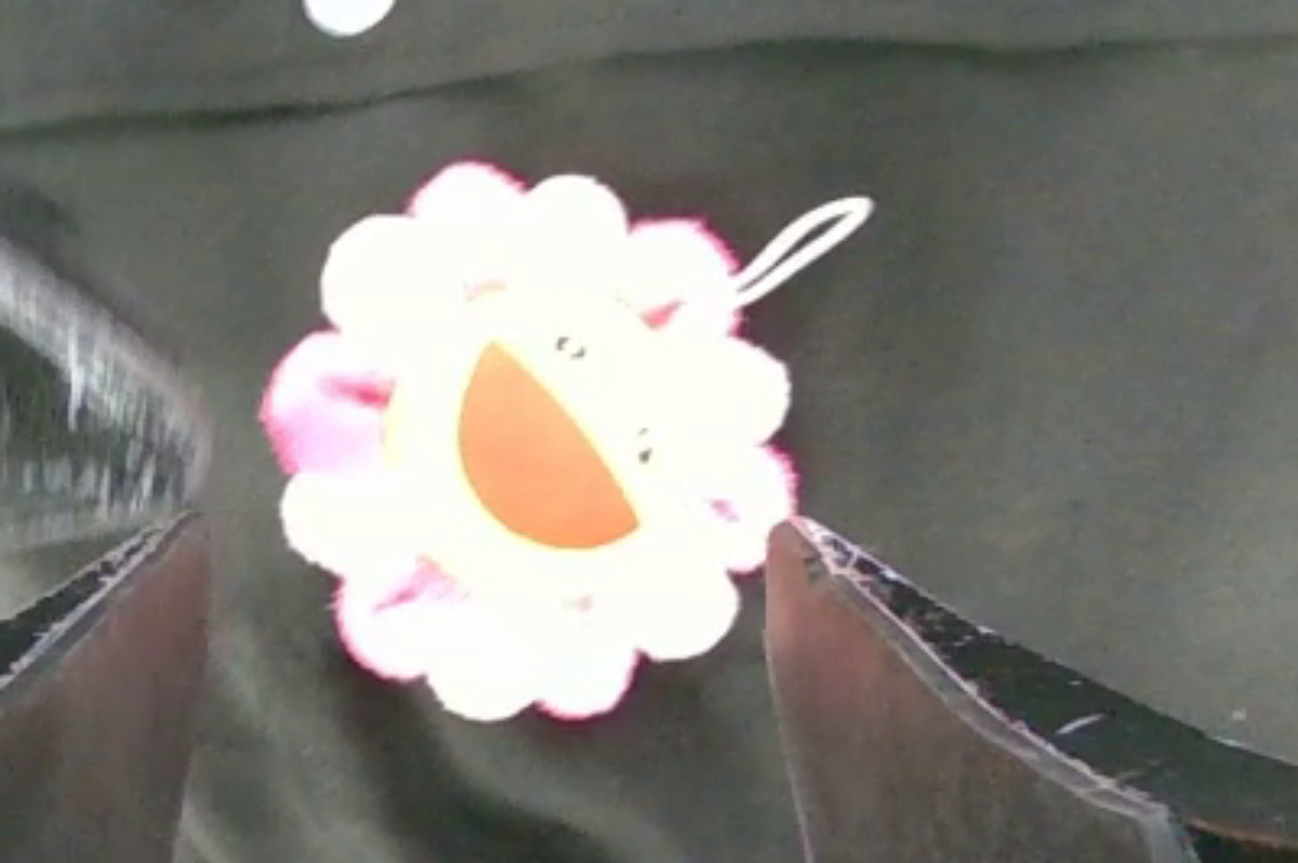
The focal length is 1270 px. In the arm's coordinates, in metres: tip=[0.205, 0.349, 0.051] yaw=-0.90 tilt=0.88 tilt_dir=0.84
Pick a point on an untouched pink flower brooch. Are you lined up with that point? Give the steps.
Untouched pink flower brooch: pixel (533, 446)
Going straight down, the gripper lands at: (511, 529)
Gap right in the image ≈ 0.004 m
Gap up in the image ≈ 0.011 m
Image right, in the arm's axes = (cos(yaw), sin(yaw)) = (cos(-0.90), sin(-0.90)) = (0.622, -0.783)
Image up, in the arm's axes = (-sin(yaw), cos(yaw)) = (0.783, 0.622)
Move = gap right · image right + gap up · image up = 0.004 · (0.622, -0.783) + 0.011 · (0.783, 0.622) = (0.011, 0.004) m
New position = tip + move = (0.205, 0.349) + (0.011, 0.004) = (0.216, 0.353) m
Distance to move = √(0.011² + 0.004²) = 0.012 m
Lined up (within 0.02 m)? 0.012 < 0.02, so yes
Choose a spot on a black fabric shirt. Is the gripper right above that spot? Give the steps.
Black fabric shirt: pixel (1062, 267)
Going straight down, the gripper lands at: (511, 529)
Gap right in the image ≈ 0.072 m
Gap up in the image ≈ 0.035 m
Image right, in the arm's axes = (cos(yaw), sin(yaw)) = (cos(-0.90), sin(-0.90)) = (0.622, -0.783)
Image up, in the arm's axes = (-sin(yaw), cos(yaw)) = (0.783, 0.622)
Move = gap right · image right + gap up · image up = 0.072 · (0.622, -0.783) + 0.035 · (0.783, 0.622) = (0.072, -0.035) m
New position = tip + move = (0.205, 0.349) + (0.072, -0.035) = (0.277, 0.314) m
Distance to move = √(0.072² + (-0.035)²) = 0.080 m
Lined up (within 0.02 m)? 0.080 ≥ 0.02, so no
